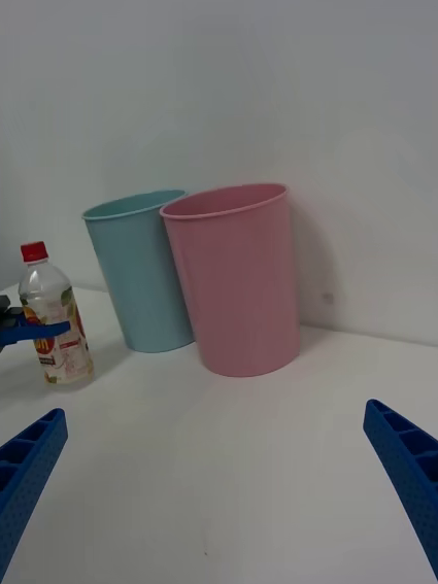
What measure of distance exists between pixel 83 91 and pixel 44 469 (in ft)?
2.398

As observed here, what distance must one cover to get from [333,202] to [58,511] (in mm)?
474

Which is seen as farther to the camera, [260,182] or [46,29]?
[46,29]

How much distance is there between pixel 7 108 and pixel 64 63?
232 mm

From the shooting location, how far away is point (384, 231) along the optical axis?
0.511 meters

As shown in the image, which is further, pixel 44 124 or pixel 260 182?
pixel 44 124

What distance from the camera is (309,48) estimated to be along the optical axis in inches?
18.40

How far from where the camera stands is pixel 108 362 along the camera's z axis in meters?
0.635

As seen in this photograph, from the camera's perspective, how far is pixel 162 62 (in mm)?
588

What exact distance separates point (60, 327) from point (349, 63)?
0.470 metres

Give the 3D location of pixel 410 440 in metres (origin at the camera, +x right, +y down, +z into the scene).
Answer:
(0.058, 0.045, 0.122)

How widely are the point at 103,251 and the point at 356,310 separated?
369 mm

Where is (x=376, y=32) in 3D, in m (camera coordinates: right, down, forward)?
(0.163, -0.269, 0.422)

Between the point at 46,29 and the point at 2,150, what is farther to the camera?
the point at 2,150

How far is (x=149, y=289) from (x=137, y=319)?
0.058 metres

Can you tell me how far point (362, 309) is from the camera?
576 mm

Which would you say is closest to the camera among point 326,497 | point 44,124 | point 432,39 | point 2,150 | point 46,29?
point 326,497

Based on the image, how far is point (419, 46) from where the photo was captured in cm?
40.8

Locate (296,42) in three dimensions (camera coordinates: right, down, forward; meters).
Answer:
(0.090, -0.290, 0.474)

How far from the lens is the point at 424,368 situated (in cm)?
48.8

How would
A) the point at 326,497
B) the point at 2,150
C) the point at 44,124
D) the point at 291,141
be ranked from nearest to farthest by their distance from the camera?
the point at 326,497 < the point at 291,141 < the point at 44,124 < the point at 2,150

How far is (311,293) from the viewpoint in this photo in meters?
0.617

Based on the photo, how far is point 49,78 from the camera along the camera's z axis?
74.1 centimetres
